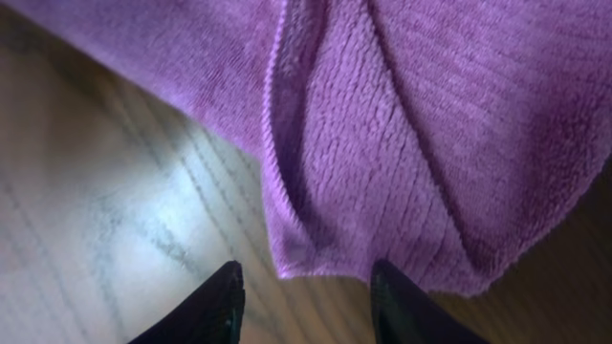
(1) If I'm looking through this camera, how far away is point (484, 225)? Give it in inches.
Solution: 4.8 inches
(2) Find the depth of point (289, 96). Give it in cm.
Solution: 11.9 centimeters
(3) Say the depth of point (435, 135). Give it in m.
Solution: 0.121 meters
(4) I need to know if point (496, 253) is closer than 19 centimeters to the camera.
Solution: yes
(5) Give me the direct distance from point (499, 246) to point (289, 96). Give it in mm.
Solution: 102 millimeters
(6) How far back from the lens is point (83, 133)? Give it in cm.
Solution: 14.7 centimeters
